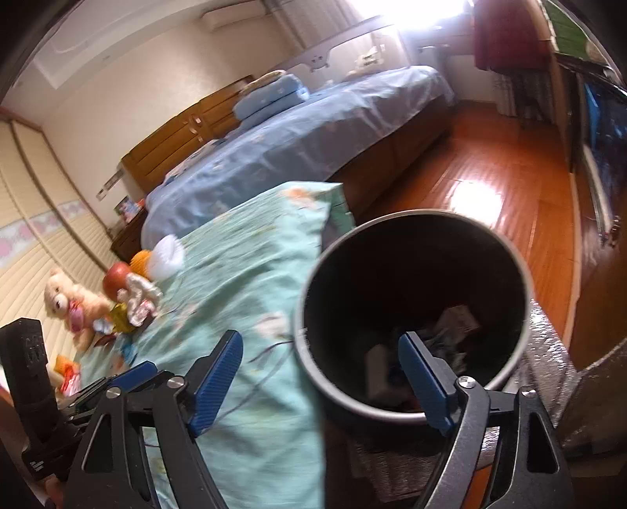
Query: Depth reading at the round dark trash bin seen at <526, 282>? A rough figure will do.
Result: It's about 132 mm away.
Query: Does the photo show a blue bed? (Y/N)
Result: Y
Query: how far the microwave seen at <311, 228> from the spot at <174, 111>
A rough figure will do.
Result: No microwave in view, so I can't say.
